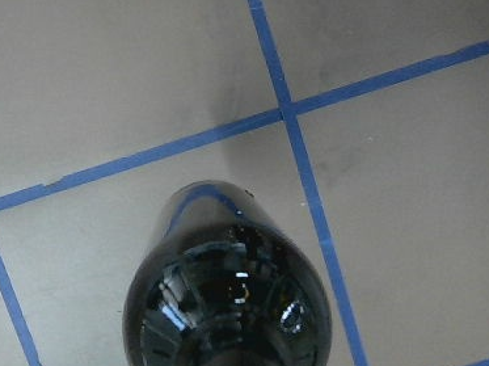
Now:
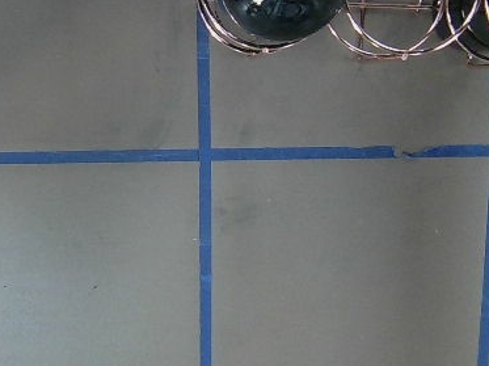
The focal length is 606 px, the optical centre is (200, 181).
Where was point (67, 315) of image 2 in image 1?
hidden
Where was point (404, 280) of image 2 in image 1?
out of view
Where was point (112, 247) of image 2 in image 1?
hidden
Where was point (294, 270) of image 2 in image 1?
[418, 206]
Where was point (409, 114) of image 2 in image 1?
out of view
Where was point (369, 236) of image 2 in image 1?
out of view
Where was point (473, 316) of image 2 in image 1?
out of view
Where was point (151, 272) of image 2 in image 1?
hidden
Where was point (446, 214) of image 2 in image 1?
out of view
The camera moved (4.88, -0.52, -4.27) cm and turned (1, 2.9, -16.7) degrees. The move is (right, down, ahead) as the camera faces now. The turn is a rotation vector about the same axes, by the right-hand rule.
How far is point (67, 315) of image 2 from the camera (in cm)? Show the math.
In image 1: hidden, so can't triangulate
Depth by eye ≈ 51.1 cm
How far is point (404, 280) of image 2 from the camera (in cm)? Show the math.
In image 1: out of view, so can't triangulate
Depth by eye ≈ 50.8 cm
